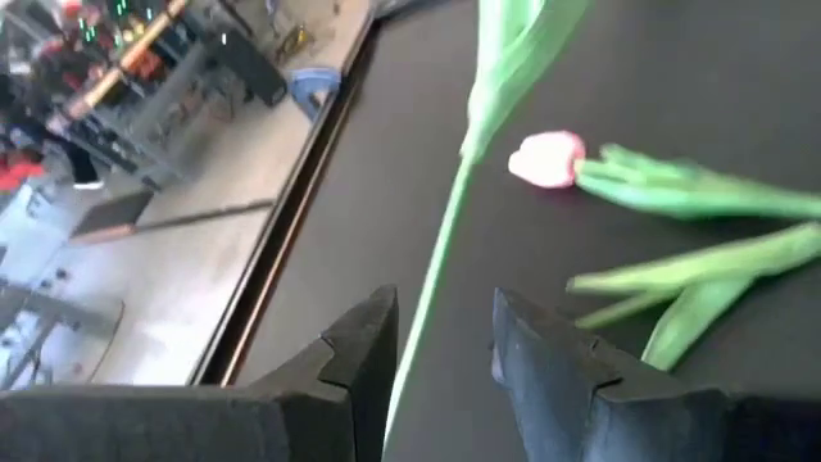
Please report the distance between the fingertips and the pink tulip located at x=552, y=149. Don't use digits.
Nineteen centimetres.

